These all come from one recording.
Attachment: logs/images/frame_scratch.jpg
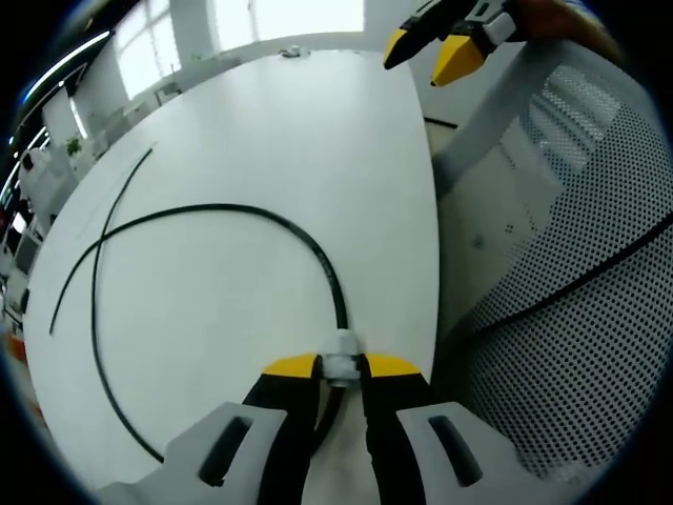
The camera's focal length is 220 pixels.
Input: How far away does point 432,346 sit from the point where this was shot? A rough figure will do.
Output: About 125mm
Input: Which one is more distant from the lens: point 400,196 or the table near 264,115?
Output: The table near 264,115
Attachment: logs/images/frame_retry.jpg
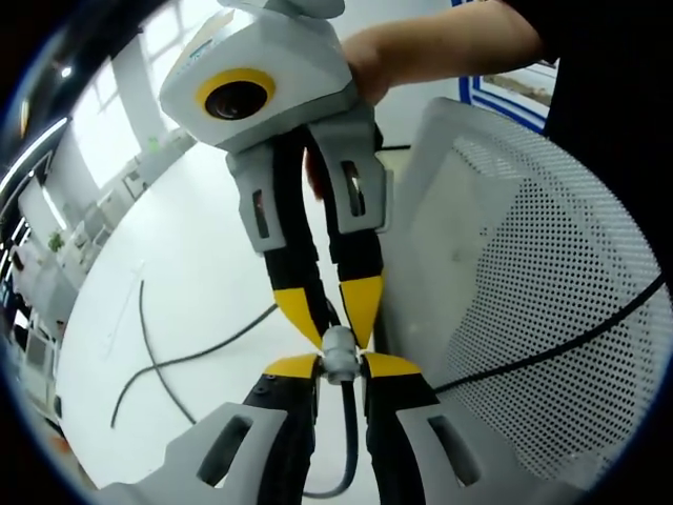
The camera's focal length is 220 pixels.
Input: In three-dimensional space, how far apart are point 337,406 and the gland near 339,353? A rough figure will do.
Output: About 145mm
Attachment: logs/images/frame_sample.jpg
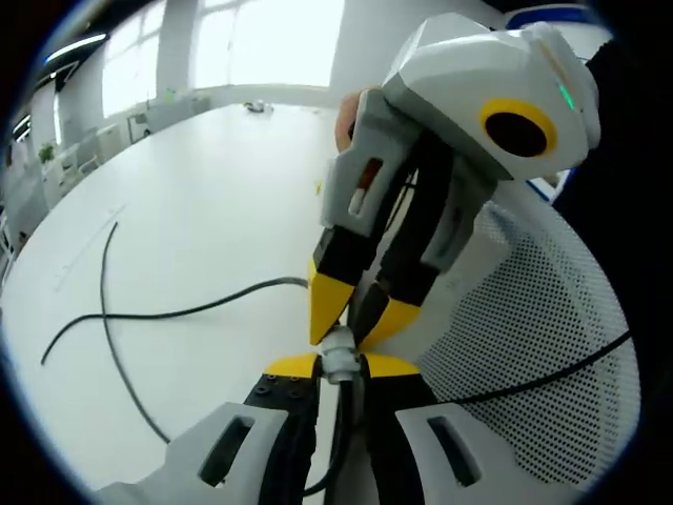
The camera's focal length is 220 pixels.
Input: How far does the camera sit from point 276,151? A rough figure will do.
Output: About 636mm
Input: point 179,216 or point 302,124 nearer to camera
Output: Point 179,216
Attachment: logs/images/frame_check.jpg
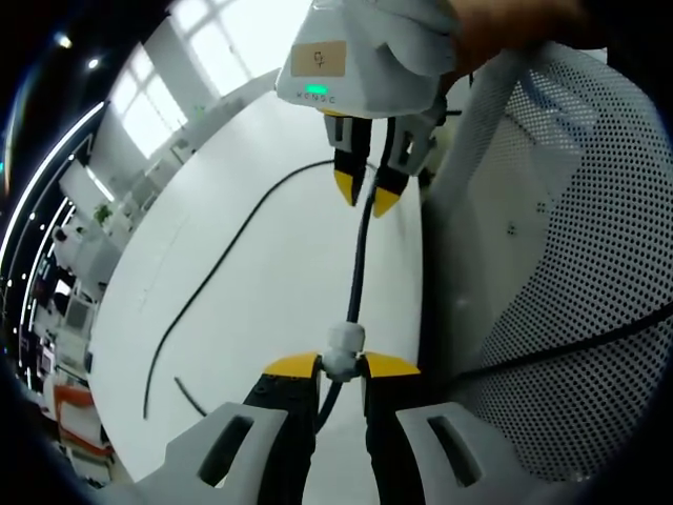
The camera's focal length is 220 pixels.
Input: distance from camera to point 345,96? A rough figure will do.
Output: About 63mm
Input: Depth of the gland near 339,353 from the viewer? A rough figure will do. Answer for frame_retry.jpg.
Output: About 108mm
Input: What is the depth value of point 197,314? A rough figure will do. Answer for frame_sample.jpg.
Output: About 233mm
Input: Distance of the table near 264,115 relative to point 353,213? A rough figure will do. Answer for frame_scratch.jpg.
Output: About 292mm
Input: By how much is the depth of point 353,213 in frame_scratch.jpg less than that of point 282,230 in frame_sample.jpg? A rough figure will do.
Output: 187mm
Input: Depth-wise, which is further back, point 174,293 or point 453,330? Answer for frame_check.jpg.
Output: Point 174,293
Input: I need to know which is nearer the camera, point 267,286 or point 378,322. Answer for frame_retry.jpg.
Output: Point 378,322
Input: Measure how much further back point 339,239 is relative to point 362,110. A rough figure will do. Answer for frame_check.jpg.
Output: About 216mm
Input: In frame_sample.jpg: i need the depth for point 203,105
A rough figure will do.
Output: About 1648mm
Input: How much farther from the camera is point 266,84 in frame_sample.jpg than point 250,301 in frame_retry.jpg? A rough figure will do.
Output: 1327mm
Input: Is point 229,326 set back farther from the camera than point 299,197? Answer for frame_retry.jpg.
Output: Yes
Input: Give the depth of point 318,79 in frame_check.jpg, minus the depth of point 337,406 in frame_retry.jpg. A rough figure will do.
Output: -139mm
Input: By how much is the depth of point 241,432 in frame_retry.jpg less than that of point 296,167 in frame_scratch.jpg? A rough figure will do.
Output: 177mm
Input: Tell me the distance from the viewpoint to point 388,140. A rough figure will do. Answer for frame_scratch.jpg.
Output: About 255mm
